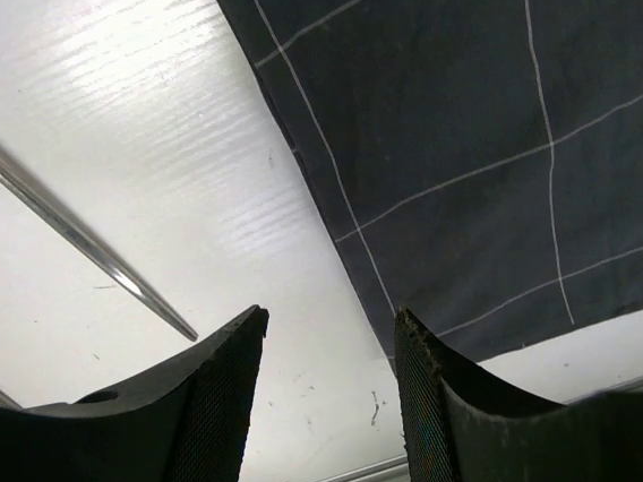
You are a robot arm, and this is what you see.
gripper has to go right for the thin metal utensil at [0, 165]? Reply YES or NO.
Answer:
NO
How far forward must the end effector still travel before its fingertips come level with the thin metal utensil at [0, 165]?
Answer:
7.1 cm
